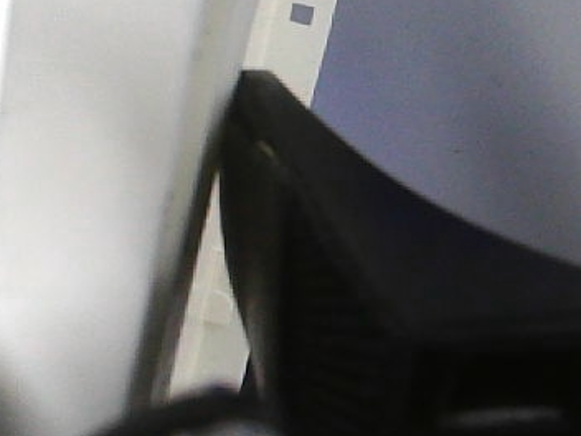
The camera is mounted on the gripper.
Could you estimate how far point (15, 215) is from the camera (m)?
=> The camera is 0.090 meters from point (15, 215).
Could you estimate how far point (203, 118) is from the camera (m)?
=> The camera is 0.097 meters from point (203, 118).
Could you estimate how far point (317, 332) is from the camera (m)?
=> The camera is 0.081 meters from point (317, 332).
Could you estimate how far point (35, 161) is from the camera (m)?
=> The camera is 0.089 meters from point (35, 161).
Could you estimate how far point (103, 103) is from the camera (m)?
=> The camera is 0.088 meters from point (103, 103).
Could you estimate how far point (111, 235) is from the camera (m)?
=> The camera is 0.091 meters from point (111, 235).
